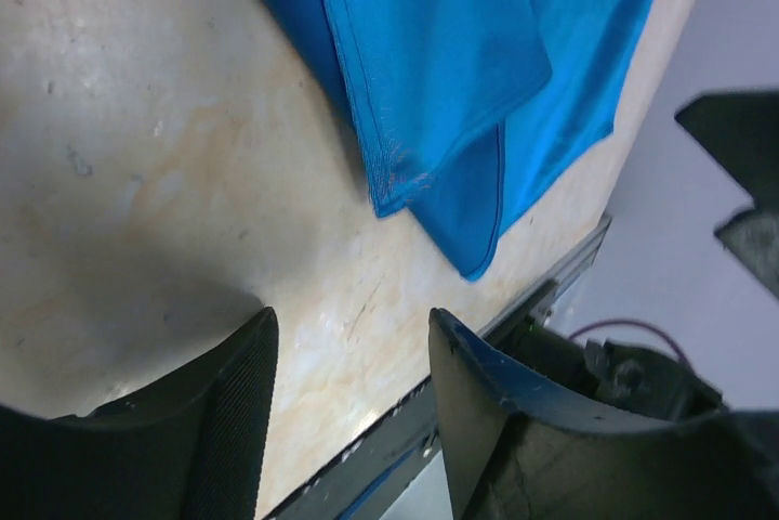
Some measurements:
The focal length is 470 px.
[request] The cloth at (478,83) within 2 inches of the fingers' ends?
a. No
b. Yes
[reply] a
